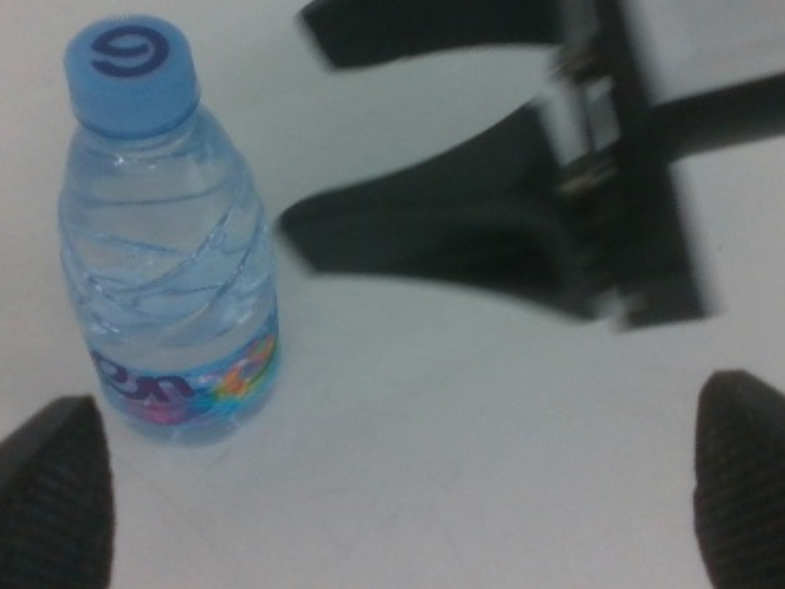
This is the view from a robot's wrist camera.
Is the robot's tool lined up with the bottle, allowing 3.9 cm of error?
no
